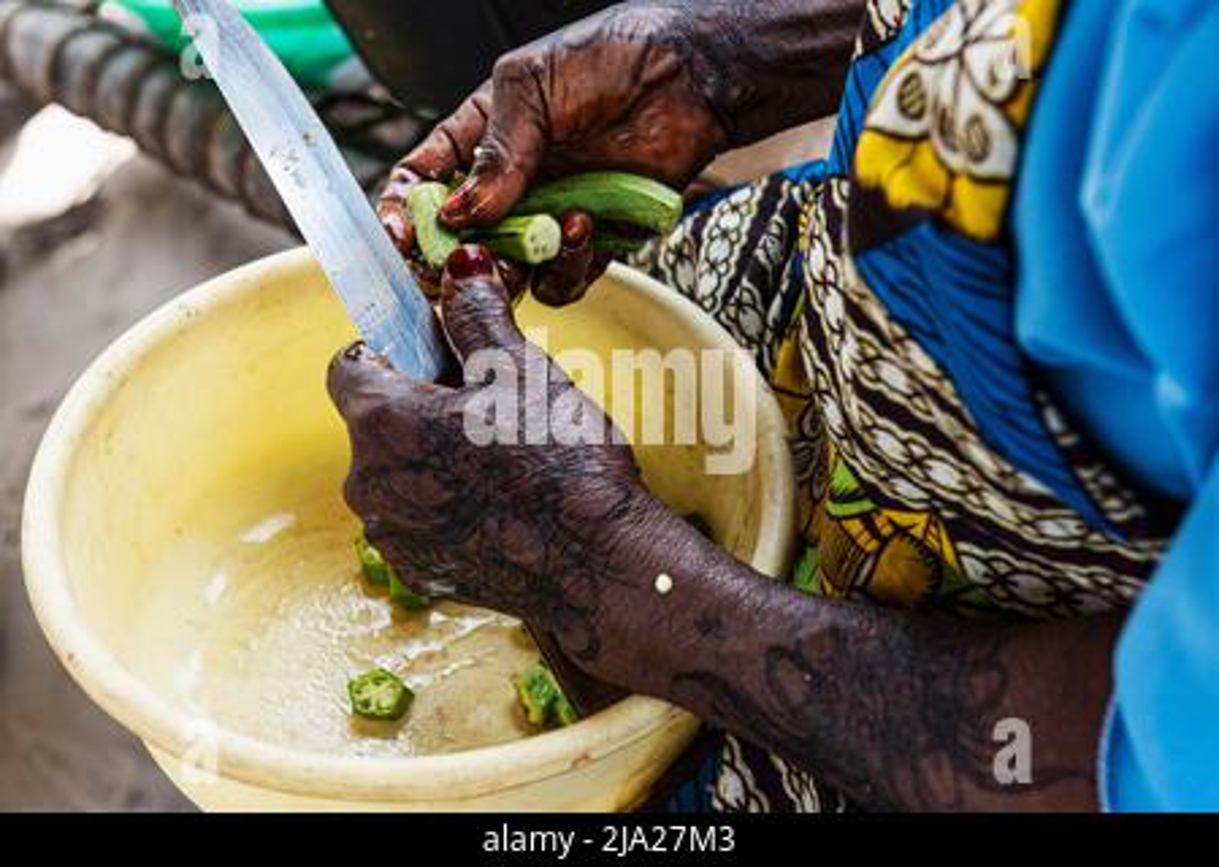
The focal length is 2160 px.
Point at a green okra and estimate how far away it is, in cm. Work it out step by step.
Position in the image: (608, 199)
Endpoints: (529, 193), (681, 204)
Span in pixels = √((681 - 529)² + (204 - 193)²) = 152 px
Physical span ≈ 6.1 cm
Depth = focal length · physical span / span in pixels = 2160 · 6.1 / 152 = 86.7 cm
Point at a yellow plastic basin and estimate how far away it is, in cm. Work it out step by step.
Position in the image: (277, 472)
Endpoints: (28, 521), (781, 570)
Span in pixels = √((781 - 28)² + (570 - 521)²) = 755 px
Physical span ≈ 31.0 cm
Depth = focal length · physical span / span in pixels = 2160 · 31.0 / 755 = 88.7 cm
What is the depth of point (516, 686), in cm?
89.0
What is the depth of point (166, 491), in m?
0.91
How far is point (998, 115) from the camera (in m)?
0.62
